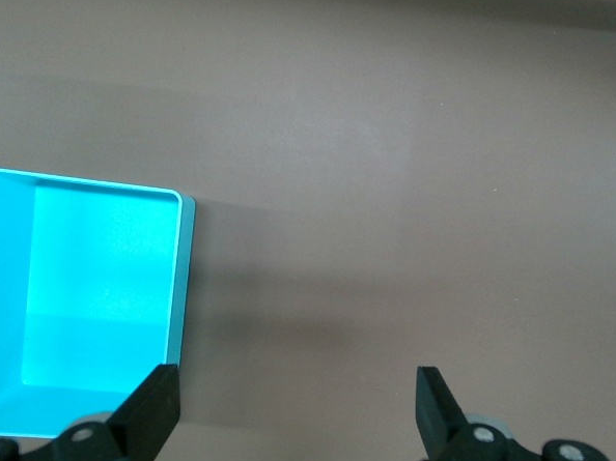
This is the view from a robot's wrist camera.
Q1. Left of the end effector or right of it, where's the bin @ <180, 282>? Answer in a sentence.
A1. To center on the bin @ <180, 282>, the arm must translate left.

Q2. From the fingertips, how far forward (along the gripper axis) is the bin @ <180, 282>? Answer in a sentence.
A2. The approach depth from the fingertips to the bin @ <180, 282> is about 36.0 cm.

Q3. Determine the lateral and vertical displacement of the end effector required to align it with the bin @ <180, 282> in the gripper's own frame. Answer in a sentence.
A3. Aligning the claw with the bin @ <180, 282> in gripper coordinates takes 17.9 cm left and 4.8 cm down.

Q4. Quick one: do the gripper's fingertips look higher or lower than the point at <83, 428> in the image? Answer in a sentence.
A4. In the image, the gripper's fingertips appear higher than the point at <83, 428>.

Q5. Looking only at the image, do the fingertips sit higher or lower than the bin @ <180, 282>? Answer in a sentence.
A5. The fingertips are lower in the image.

